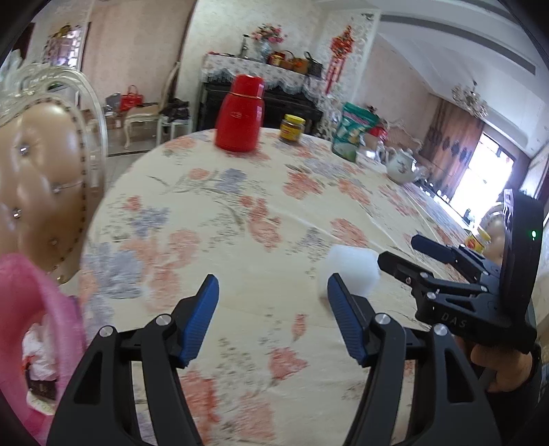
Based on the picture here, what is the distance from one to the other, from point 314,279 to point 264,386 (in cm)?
17.0

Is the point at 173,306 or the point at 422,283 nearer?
the point at 422,283

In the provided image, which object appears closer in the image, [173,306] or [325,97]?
[173,306]

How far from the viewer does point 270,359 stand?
193 mm

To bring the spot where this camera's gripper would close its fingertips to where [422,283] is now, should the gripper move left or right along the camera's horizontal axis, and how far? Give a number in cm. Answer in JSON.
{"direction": "right", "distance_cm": 11.0}

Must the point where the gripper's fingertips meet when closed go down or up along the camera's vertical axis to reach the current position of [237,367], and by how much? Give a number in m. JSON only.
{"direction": "down", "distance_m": 0.108}

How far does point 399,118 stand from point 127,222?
5.258 metres

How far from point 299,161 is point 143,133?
278.3 cm

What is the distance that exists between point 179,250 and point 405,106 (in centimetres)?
533.4

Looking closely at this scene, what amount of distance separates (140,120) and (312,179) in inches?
96.03

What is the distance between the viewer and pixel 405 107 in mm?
3603

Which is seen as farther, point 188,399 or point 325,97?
point 325,97

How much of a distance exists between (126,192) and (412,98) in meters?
5.569

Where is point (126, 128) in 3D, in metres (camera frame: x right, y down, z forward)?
(-1.799, -1.192, 1.924)

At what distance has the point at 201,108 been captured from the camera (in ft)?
6.320

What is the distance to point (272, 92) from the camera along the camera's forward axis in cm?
218.2

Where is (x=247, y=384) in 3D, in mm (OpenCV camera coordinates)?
(-26, 156, 165)

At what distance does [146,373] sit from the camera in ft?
0.146

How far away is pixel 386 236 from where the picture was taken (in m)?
0.450

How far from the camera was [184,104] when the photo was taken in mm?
1914

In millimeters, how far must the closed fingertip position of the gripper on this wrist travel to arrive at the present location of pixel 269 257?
182

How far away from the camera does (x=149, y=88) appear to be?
2.560 m

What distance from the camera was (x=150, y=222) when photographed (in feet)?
0.975

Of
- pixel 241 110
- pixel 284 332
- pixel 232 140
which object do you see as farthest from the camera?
pixel 232 140

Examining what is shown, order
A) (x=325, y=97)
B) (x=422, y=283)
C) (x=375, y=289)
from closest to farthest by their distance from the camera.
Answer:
(x=422, y=283)
(x=375, y=289)
(x=325, y=97)

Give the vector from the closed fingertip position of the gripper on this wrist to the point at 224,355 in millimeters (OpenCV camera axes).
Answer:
(-50, 98, 54)

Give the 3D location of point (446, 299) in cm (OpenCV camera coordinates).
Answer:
(11.7, 5.0, 10.1)
